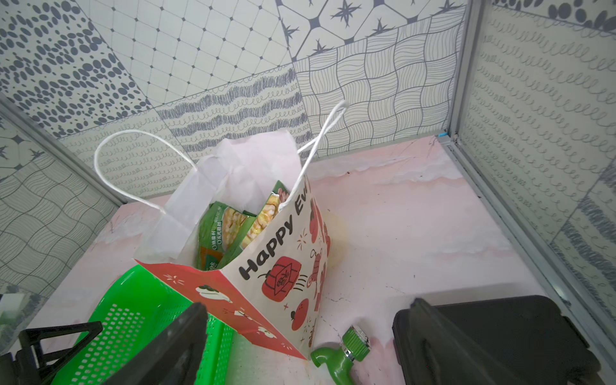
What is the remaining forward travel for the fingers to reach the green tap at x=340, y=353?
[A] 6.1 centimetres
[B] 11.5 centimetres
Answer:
B
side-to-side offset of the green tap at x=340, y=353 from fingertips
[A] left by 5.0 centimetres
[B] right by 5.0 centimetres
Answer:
B
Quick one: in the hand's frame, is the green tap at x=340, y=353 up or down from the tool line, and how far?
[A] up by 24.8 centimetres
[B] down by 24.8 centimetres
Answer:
B
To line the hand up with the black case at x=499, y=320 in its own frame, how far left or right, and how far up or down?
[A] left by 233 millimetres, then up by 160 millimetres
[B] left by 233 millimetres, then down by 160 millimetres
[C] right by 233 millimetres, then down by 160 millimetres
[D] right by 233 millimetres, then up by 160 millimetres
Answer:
C
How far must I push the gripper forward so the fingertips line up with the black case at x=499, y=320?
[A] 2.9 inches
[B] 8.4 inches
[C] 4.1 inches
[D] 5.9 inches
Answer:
C
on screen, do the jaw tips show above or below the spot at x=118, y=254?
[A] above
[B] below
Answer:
B
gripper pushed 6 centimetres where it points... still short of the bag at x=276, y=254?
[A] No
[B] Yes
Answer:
B
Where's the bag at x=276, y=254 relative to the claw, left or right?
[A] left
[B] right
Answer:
A
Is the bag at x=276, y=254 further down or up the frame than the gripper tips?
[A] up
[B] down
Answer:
A
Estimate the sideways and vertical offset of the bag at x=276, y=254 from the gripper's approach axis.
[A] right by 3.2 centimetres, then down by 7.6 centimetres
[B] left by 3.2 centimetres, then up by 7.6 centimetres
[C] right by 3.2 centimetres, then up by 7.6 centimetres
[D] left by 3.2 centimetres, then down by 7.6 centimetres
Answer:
D
